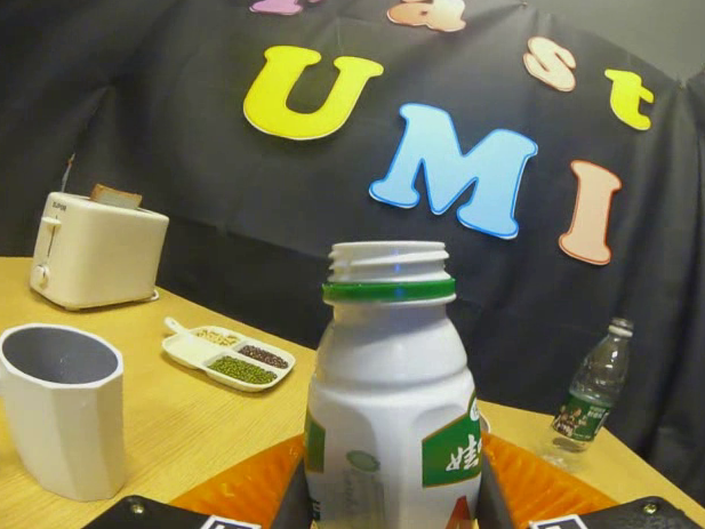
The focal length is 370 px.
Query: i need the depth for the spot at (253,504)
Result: 3.3 in
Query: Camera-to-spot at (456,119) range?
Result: 27.9 in
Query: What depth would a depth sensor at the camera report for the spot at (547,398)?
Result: 26.6 in
